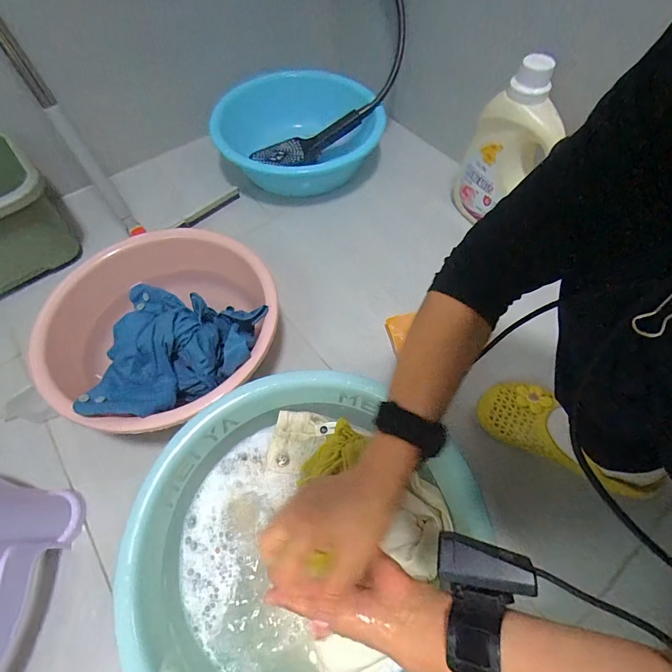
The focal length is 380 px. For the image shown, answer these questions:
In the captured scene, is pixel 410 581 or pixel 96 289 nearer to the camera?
pixel 410 581

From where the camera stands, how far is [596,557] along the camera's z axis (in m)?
0.50

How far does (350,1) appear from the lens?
0.85m

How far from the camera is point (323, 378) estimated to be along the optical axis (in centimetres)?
49.5

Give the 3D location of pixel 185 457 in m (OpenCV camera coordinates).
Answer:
(-0.180, 0.145, 0.457)

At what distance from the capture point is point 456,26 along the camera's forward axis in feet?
2.70

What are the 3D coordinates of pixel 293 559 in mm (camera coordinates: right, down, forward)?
(-32, 170, 290)

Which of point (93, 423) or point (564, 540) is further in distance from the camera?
point (564, 540)

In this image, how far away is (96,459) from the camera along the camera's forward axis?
0.62 metres

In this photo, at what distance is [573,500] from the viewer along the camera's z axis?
0.53 meters

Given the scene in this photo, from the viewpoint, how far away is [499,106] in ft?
2.03

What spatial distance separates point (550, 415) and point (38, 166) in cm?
105.0

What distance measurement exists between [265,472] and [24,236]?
24.37 inches

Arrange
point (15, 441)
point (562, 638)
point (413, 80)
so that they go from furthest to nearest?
point (413, 80), point (15, 441), point (562, 638)

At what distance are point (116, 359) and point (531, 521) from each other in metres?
0.61

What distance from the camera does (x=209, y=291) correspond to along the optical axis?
0.68m

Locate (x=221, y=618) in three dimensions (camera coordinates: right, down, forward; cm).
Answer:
(-12.6, 31.2, 42.1)

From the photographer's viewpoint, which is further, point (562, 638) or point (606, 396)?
point (606, 396)

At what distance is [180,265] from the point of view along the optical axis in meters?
0.65

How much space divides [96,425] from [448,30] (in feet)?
3.25

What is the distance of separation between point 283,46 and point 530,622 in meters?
1.02

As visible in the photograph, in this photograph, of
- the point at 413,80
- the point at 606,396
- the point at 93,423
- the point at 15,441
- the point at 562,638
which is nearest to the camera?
the point at 562,638

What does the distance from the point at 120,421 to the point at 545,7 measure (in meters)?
1.31
